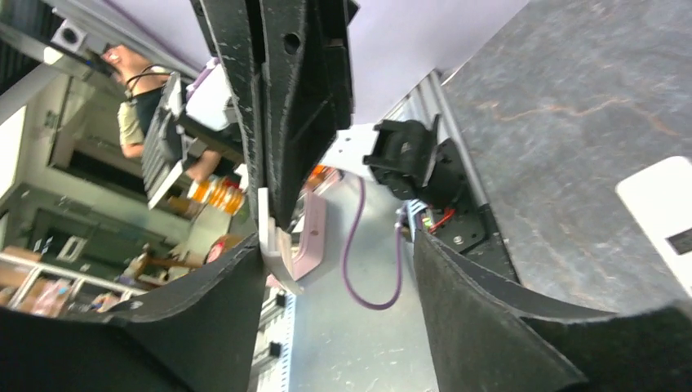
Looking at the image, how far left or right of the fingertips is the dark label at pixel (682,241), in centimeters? Right 26.2 centimeters
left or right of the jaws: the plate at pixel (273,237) Left
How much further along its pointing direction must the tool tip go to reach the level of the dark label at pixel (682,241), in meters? 0.062 meters
